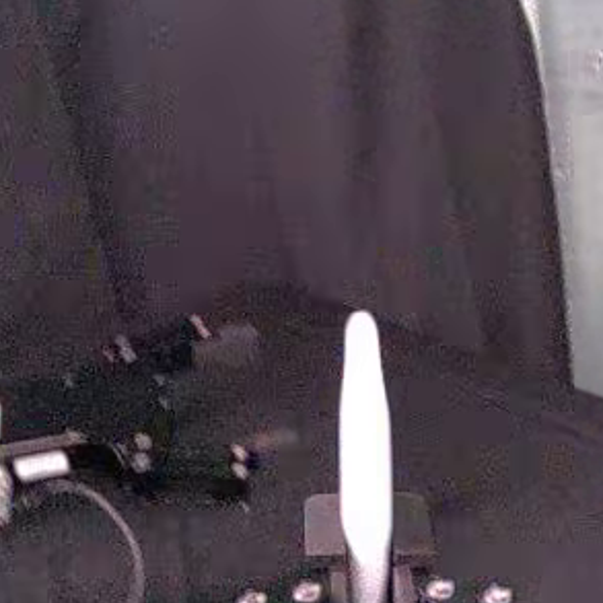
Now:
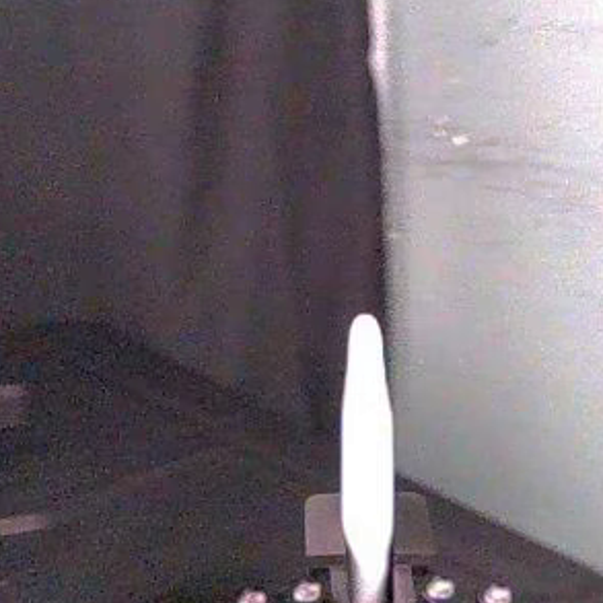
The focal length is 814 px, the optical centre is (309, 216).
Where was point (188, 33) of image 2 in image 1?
[338, 1]
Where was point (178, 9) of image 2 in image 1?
out of view
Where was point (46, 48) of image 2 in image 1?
[210, 32]
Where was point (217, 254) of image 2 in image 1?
[386, 209]
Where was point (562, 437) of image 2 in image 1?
out of view
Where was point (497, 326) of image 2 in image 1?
out of view
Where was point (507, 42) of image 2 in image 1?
out of view
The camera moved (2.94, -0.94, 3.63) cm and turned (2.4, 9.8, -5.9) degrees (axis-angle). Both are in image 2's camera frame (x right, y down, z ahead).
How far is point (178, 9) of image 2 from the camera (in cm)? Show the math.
In image 1: out of view, so can't triangulate
Depth by eye: about 82.3 cm
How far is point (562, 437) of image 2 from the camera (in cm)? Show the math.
In image 1: out of view, so can't triangulate
Depth by eye: about 79.7 cm
